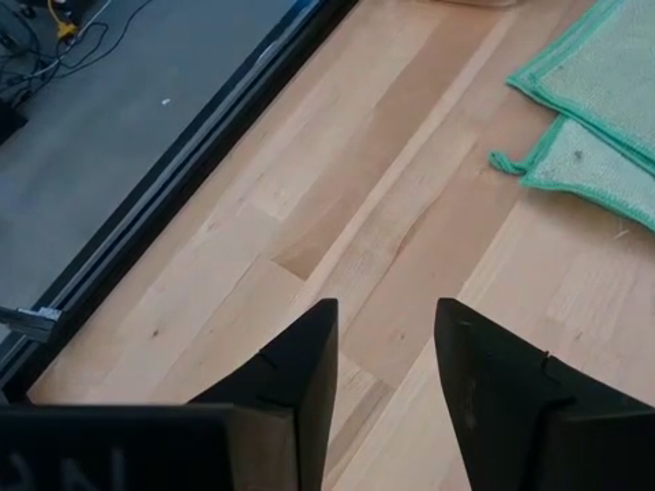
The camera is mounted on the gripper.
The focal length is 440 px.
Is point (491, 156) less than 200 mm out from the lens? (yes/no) no
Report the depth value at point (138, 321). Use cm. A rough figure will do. 34 cm
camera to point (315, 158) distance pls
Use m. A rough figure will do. 0.36 m
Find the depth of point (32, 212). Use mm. 1985 mm
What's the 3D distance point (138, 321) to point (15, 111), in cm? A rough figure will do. 267 cm
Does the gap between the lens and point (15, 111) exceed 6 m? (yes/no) no
